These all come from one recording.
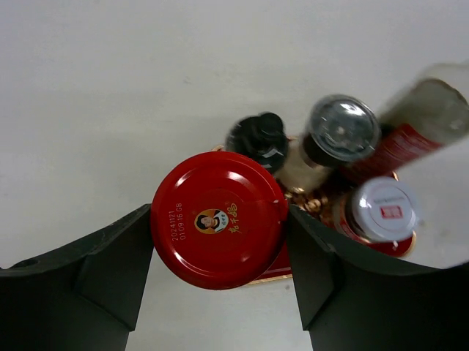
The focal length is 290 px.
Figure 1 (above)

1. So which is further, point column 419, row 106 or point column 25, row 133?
point column 25, row 133
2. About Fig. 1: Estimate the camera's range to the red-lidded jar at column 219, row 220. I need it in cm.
13.2cm
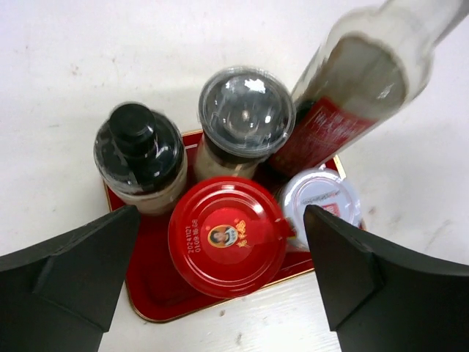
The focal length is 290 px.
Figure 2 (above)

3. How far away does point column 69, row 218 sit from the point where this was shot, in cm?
27.2cm
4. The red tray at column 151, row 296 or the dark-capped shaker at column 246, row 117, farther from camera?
the red tray
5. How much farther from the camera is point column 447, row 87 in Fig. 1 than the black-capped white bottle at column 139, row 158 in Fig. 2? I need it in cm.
3.5cm
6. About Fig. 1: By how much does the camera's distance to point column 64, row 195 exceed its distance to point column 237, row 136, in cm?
8.4cm
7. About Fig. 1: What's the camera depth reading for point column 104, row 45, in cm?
39.9cm
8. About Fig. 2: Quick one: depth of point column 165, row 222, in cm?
28.3cm
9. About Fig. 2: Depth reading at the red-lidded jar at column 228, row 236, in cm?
15.5cm
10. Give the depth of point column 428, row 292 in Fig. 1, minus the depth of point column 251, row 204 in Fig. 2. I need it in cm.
-11.6cm
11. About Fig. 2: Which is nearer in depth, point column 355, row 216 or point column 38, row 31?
point column 355, row 216
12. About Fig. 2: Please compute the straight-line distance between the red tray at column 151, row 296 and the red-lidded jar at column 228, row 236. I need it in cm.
15.1cm
